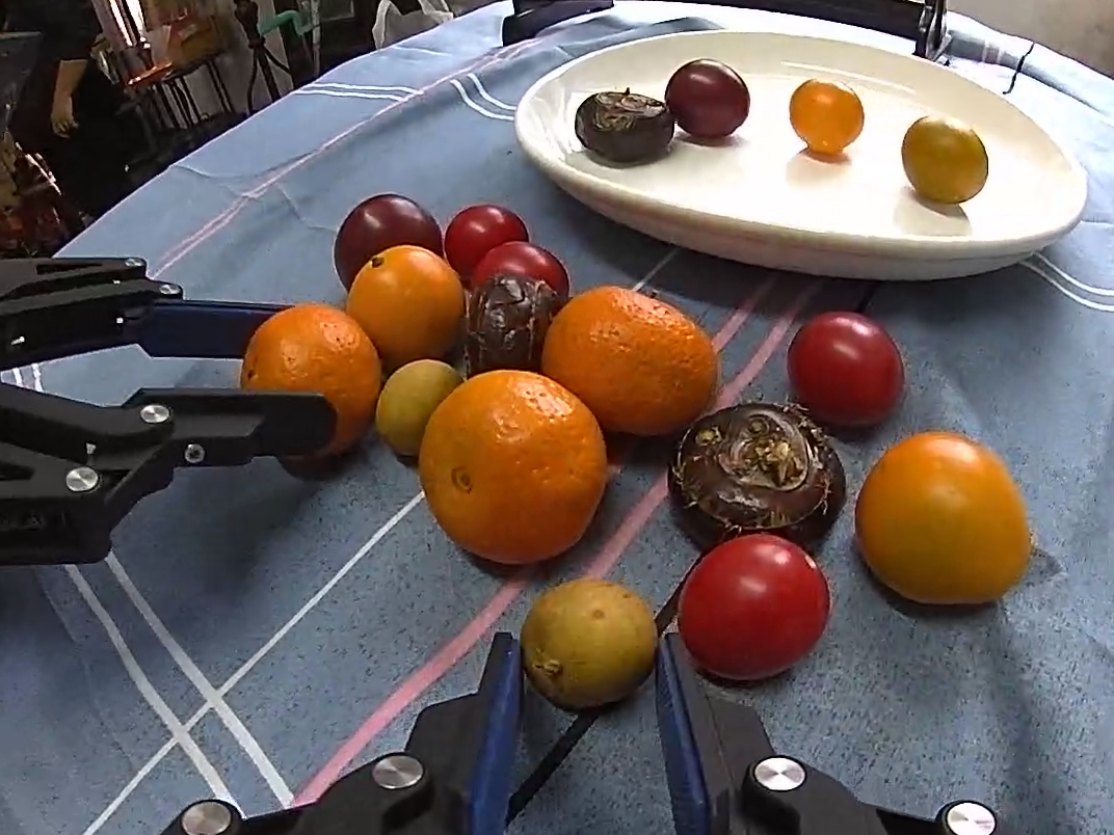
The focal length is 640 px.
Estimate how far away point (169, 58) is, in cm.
195.0
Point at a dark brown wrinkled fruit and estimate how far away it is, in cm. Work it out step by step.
Location: (756, 465)
Edges: (669, 475), (844, 475)
Apparent size = 844 − 669 = 175 px
Physical size ≈ 4.1 cm
Distance from the camera = focal length × physical size / apparent size = 640 × 4.1 / 175 = 15.0 cm
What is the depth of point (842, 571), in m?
0.14
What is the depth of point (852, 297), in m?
0.20
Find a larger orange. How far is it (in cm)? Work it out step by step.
Location: (513, 465)
Edges: (478, 555), (546, 378)
Apparent size = √((546 − 478)² + (555 − 378)²) = 190 px
Physical size ≈ 4.1 cm
Distance from the camera = focal length × physical size / apparent size = 640 × 4.1 / 190 = 13.8 cm
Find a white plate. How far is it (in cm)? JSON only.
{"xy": [744, 198], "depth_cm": 23.1}
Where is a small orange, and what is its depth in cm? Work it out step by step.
Location: (640, 362)
Edges: (569, 301), (696, 418)
Apparent size = √((696 − 569)² + (418 − 301)²) = 173 px
Physical size ≈ 4.3 cm
Distance from the camera = focal length × physical size / apparent size = 640 × 4.3 / 173 = 15.9 cm
